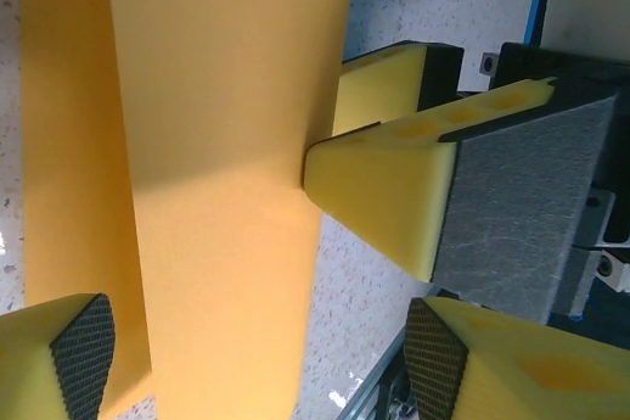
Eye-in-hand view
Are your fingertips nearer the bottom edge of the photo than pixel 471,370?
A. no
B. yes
A.
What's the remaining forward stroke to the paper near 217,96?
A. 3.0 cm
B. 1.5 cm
A.
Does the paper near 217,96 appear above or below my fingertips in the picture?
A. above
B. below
A.
